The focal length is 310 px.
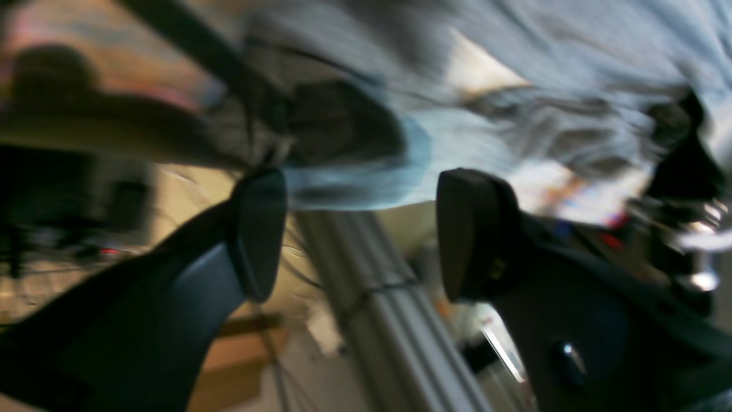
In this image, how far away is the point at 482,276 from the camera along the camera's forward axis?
0.275 ft

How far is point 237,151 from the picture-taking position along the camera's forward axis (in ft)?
0.334

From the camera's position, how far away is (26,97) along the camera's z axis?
7.7cm

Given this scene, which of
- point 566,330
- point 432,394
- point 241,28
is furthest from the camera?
point 432,394

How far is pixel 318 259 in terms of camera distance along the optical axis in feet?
0.937

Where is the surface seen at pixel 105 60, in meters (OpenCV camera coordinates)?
(-0.069, -0.039, 0.080)

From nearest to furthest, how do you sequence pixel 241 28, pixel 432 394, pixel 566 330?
pixel 566 330 < pixel 241 28 < pixel 432 394

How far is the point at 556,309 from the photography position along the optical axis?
69 mm

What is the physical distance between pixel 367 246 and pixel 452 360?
11.3 centimetres

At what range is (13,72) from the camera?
0.073 metres

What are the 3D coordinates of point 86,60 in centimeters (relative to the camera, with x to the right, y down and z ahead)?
(-7.3, -3.8, 7.8)

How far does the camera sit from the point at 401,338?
0.233m

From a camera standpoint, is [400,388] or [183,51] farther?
[400,388]

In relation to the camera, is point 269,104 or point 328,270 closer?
point 269,104

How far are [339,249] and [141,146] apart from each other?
0.187m

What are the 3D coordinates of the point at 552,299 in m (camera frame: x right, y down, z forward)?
(0.041, 0.020, 0.070)

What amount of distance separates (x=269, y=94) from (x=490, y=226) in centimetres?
7.6

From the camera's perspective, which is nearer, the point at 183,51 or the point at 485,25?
the point at 183,51

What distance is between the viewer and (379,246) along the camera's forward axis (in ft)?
0.908

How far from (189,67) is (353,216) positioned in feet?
0.673

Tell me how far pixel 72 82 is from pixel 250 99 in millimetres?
44

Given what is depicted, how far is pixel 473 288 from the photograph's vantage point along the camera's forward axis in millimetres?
86

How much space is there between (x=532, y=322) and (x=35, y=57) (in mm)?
136
